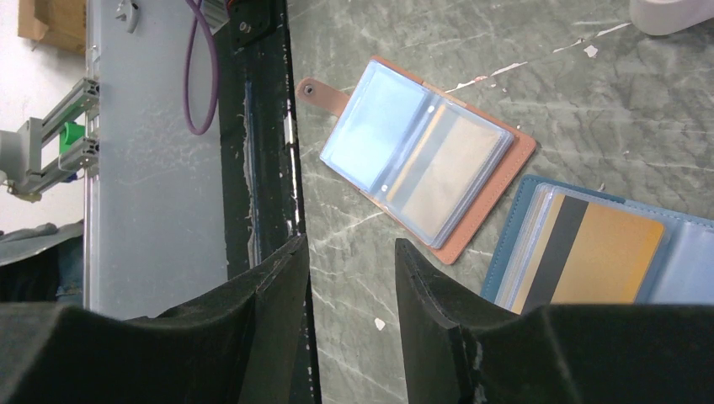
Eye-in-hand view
The card holder at (397, 151) sits on which side of the fingers, left or right? Use a full sentence.
Answer: Relative to the end effector, the card holder at (397, 151) falls on the right.
What forward advance puts the fingertips level with the card holder at (397, 151)? Use a full sentence.
Answer: Along the gripper's pointing direction, the card holder at (397, 151) lies ahead of the fingertips by 13.3 centimeters.
